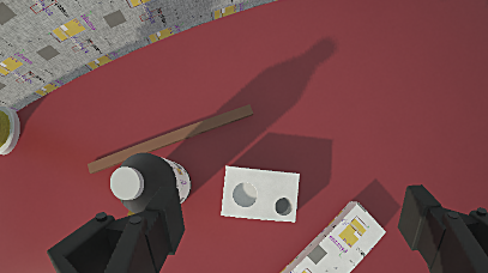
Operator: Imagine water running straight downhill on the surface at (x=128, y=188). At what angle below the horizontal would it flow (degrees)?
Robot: 1
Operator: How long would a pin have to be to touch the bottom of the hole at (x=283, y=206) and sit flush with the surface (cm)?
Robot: 3.4
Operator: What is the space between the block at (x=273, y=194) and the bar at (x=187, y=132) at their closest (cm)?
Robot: 6.3
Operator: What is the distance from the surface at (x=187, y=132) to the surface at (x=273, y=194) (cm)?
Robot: 15.9
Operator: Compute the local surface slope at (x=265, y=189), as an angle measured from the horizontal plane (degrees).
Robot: 0
